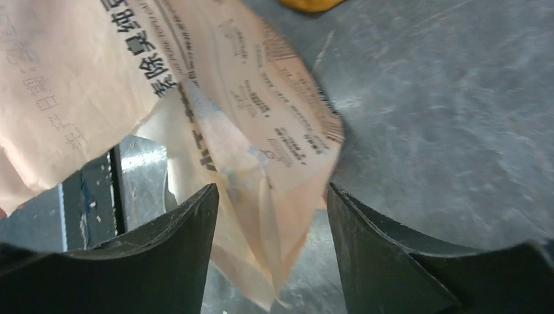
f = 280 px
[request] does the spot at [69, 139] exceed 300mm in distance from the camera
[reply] No.
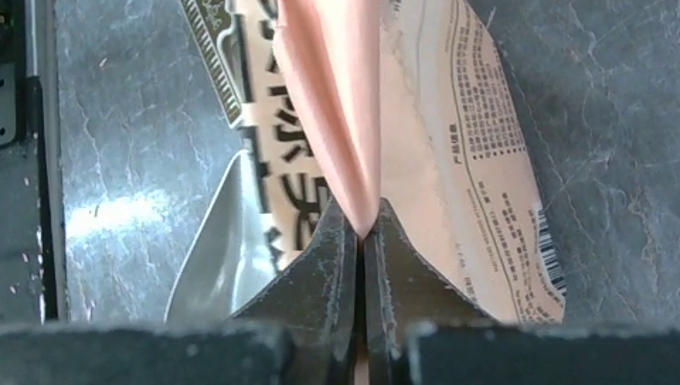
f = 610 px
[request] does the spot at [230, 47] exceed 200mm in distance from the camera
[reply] Yes.
